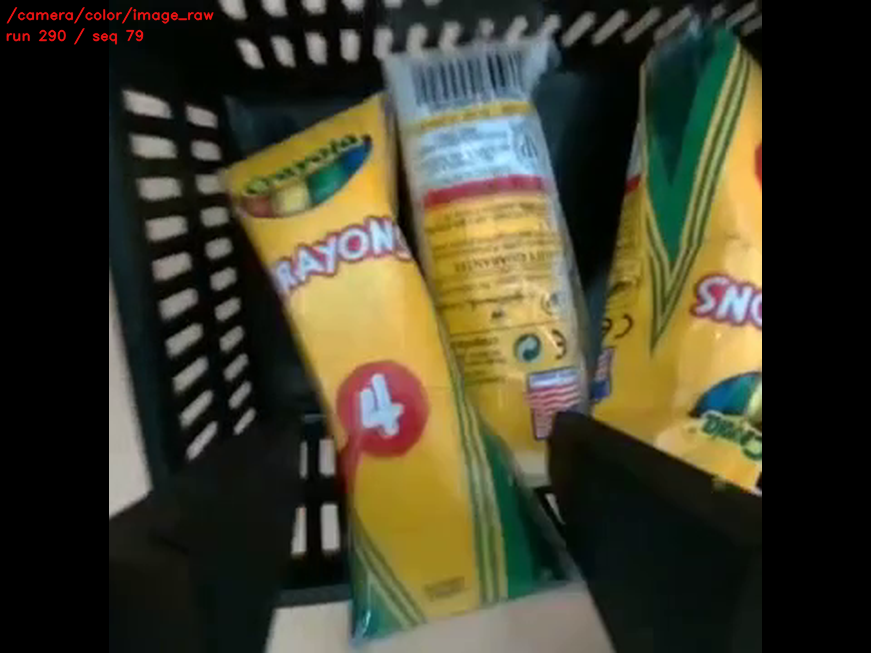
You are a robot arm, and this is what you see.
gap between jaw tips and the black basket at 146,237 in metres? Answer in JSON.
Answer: {"answer_m": 0.058}
